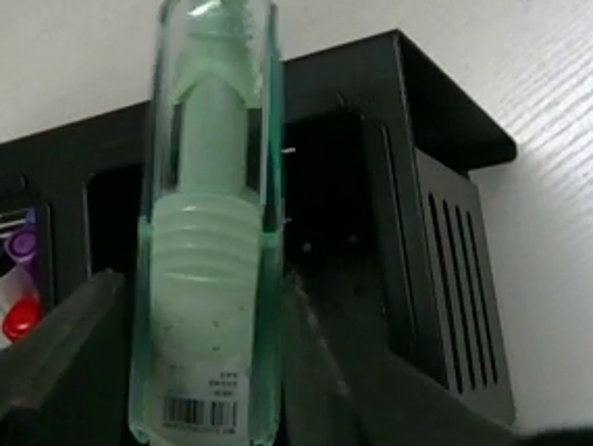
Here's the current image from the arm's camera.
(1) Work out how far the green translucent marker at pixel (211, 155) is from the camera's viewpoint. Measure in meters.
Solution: 0.139 m, roughly.
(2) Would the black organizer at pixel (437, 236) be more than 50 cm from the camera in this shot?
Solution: no
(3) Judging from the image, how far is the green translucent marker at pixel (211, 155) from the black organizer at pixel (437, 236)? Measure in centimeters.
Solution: About 6.7 cm apart.
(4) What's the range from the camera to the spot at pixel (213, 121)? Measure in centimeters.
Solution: Looks like 14.0 cm.
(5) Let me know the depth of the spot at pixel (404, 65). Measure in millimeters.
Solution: Looks like 177 mm.
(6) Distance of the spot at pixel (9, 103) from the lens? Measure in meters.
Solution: I'd estimate 0.402 m.
